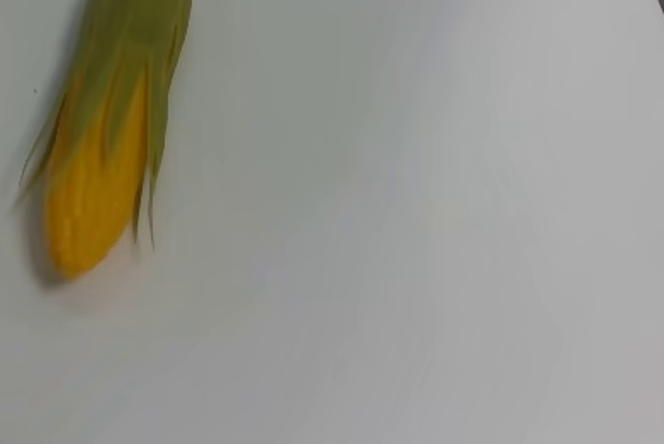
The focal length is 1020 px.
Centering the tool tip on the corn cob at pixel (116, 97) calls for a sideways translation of 5.5 centimeters left.
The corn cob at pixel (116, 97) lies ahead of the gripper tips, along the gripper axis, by 28.9 centimeters.
